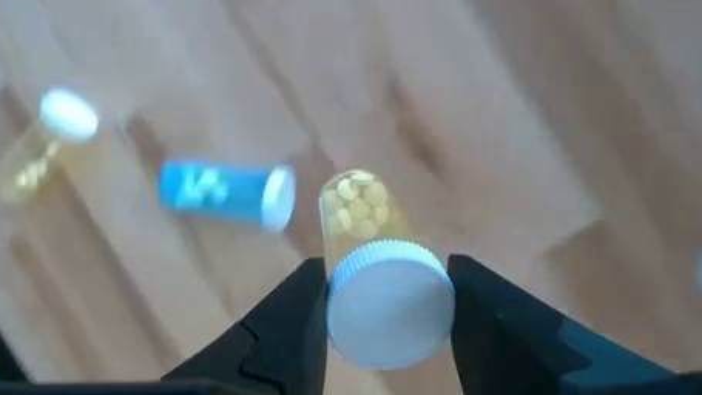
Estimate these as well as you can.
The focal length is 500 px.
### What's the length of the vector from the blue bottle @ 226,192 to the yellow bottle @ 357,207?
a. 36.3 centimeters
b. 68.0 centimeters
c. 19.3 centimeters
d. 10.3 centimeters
d. 10.3 centimeters

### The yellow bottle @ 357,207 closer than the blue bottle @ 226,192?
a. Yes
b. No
a. Yes

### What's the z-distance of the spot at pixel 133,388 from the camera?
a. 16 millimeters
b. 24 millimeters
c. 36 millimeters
c. 36 millimeters

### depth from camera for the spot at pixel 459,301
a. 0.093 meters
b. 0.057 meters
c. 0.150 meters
a. 0.093 meters

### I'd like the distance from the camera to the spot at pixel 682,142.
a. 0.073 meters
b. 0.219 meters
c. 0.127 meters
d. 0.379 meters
b. 0.219 meters

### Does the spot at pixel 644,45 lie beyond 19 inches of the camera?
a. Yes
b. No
b. No

